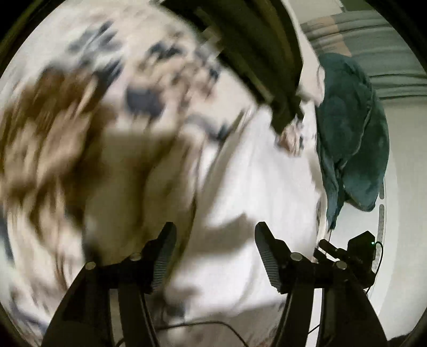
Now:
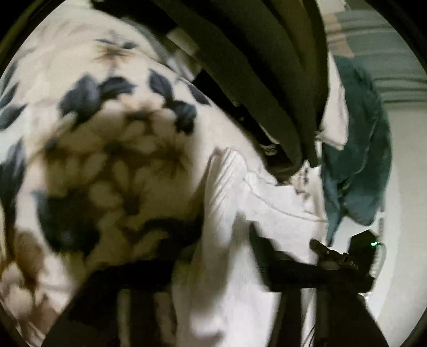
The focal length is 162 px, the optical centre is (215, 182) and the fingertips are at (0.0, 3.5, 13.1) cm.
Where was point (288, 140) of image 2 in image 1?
[276, 93]
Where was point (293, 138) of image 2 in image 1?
[279, 91]
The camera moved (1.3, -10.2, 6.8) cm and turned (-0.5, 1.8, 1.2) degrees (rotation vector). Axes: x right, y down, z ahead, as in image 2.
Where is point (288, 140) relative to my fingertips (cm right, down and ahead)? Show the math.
In image 1: (276, 93)
Lens distortion: too large to triangulate
Estimated depth ≈ 16.1 cm
Right of the camera ≈ 8.1 cm
Down from the camera ≈ -4.6 cm
From the fingertips = (right, down, depth) - fingertips = (8.1, -4.6, 16.1) - (0.0, 3.5, 13.1) = (8.1, -8.1, 3.0) cm
Is that point where the fingertips would close? no
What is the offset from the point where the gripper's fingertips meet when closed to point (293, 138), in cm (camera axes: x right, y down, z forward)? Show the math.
In image 1: (279, 91)
Lens distortion: too large to triangulate
Estimated depth ≈ 15.8 cm
Right of the camera ≈ 8.5 cm
Down from the camera ≈ -4.8 cm
From the fingertips = (right, down, depth) - fingertips = (8.5, -4.8, 15.8) - (0.0, 3.5, 13.1) = (8.5, -8.3, 2.7) cm
Is that point where the fingertips would close? no
